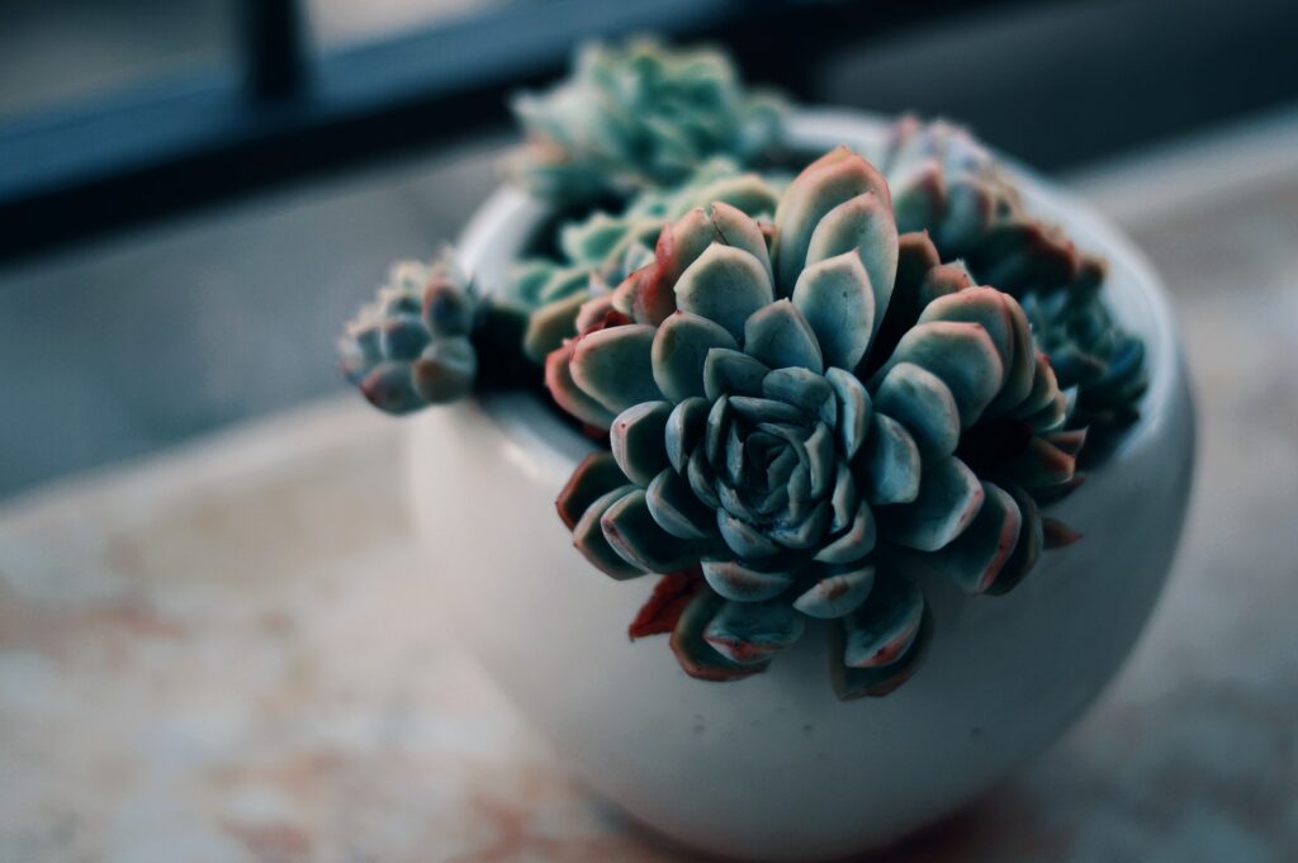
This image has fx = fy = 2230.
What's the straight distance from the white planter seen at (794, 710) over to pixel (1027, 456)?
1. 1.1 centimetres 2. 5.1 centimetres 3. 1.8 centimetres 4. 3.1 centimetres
2
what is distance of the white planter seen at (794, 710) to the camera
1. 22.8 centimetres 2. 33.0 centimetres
2
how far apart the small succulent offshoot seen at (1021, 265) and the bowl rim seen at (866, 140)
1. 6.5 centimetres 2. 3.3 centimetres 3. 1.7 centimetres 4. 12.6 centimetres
1
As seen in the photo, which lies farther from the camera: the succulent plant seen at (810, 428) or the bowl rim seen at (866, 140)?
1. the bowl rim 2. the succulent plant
1
